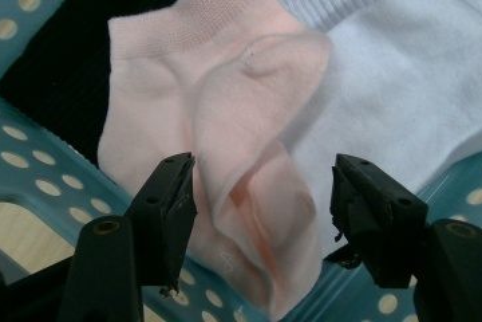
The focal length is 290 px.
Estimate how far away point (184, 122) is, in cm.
12.5
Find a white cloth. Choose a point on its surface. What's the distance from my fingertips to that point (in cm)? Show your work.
Where the fingertips would meet: pixel (263, 180), depth ≈ 11.4 cm
White cloth: pixel (417, 102), depth ≈ 12.0 cm
Forward = object depth − fingertip depth = 12.0 − 11.4 = 0.6 cm
Right of the fingertips ≈ 6.5 cm
Down from the fingertips ≈ -3.2 cm
Straight-line distance = √(forward² + right² + down²) = √(0.6² + 6.5² + (-3.2)²) = 7.3 cm
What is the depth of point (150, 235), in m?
0.067
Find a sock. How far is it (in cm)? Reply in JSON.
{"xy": [220, 62], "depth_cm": 11.7}
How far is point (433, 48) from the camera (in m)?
0.111
